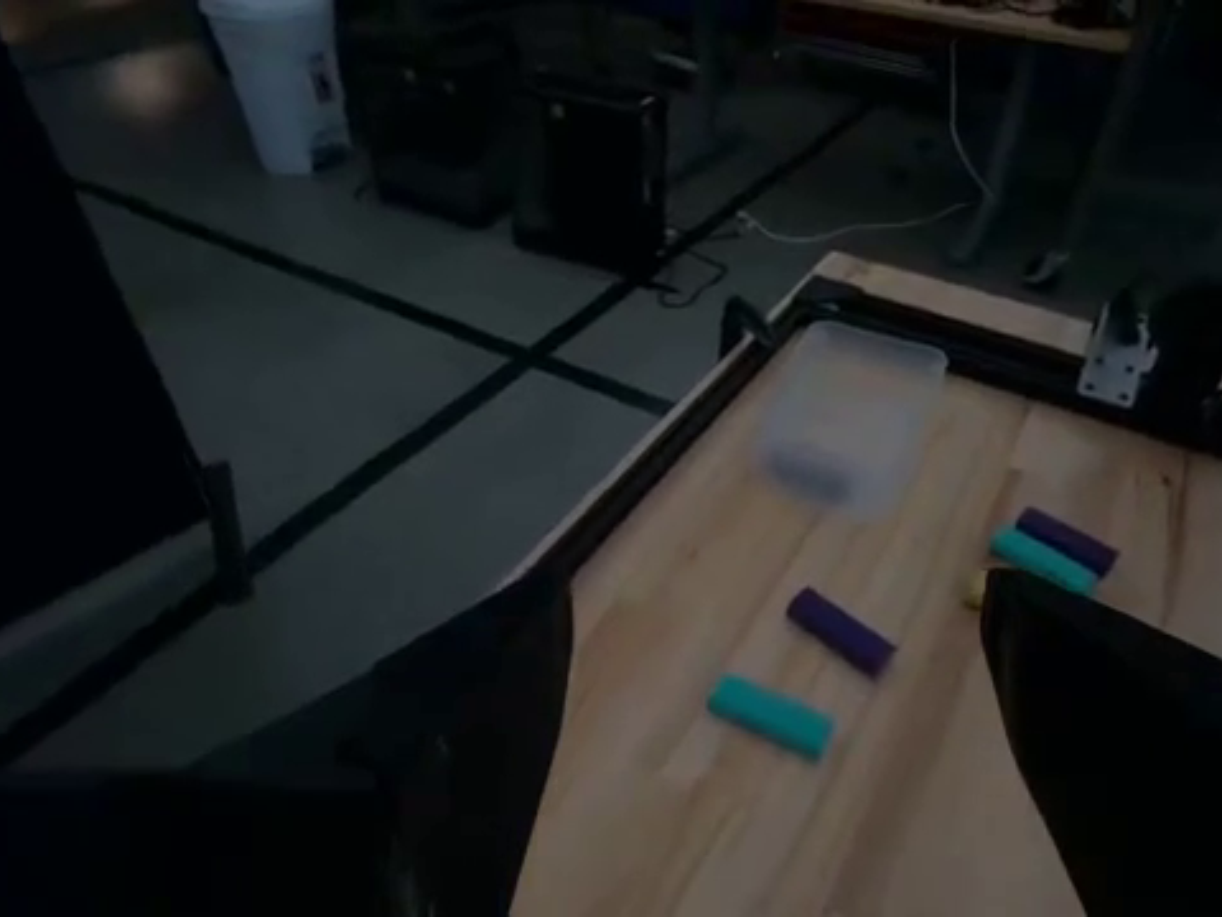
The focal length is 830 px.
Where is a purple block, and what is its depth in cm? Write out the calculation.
Location: (828, 622)
Edges: (793, 599), (885, 663)
Size in pixels = √((885 − 793)² + (663 − 599)²) = 112 px
Real size ≈ 7.5 cm
Distance from the camera = focal length × real size ÷ size in pixels = 830 × 7.5 ÷ 112 = 55.6 cm
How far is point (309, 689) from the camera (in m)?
1.46
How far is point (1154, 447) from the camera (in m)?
0.75
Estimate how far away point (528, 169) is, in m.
2.57
